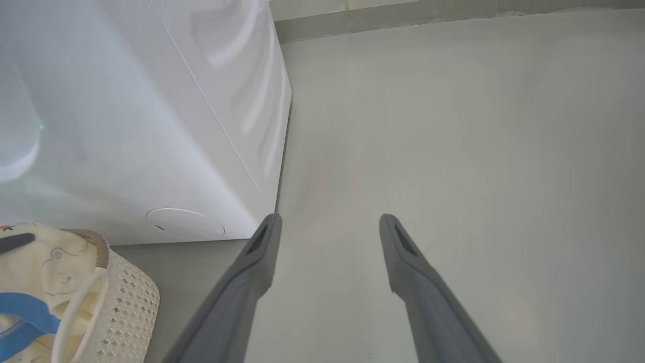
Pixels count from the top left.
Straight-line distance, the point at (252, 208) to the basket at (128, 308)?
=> 198 millimeters
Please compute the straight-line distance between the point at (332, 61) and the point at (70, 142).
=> 623 millimeters
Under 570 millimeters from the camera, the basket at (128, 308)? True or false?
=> true
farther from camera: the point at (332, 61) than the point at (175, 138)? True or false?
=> true
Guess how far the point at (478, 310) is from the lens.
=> 300 millimeters
